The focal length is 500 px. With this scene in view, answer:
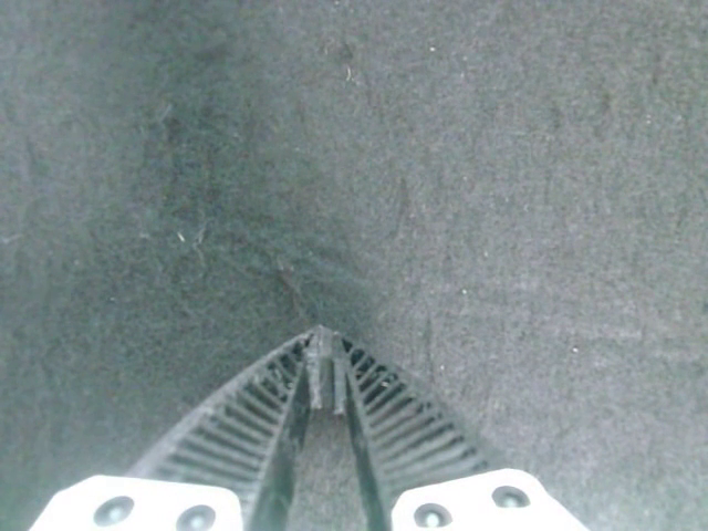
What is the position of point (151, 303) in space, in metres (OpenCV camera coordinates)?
(-0.057, 0.013, 0.145)

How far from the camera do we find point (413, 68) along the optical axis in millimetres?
145

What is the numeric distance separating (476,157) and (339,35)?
0.054 metres

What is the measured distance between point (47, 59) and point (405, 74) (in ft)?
0.359

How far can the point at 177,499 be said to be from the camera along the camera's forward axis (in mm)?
74

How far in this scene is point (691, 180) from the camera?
138 millimetres

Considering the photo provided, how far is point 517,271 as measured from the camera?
13.8cm

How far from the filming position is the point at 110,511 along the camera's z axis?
7.4 centimetres

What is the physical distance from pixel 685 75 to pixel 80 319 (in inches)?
7.29

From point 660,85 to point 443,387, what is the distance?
0.340 feet

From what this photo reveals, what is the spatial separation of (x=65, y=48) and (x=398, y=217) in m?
0.114

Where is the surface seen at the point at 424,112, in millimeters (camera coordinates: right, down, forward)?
(22, -42, 144)

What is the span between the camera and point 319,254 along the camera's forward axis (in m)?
0.143

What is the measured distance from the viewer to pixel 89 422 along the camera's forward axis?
14.4cm

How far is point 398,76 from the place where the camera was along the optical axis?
145 millimetres

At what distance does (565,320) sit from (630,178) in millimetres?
43

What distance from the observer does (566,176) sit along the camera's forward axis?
0.139 meters

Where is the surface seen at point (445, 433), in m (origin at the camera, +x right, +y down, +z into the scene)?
(0.018, 0.032, 0.091)
